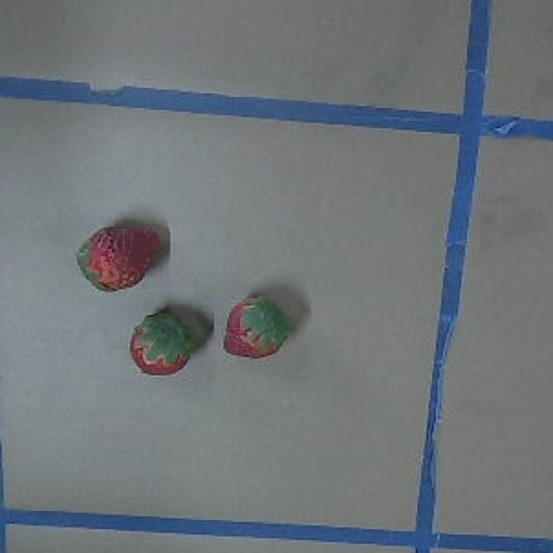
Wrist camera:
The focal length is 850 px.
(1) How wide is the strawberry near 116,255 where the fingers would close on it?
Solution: Somewhere near 3.6 centimeters.
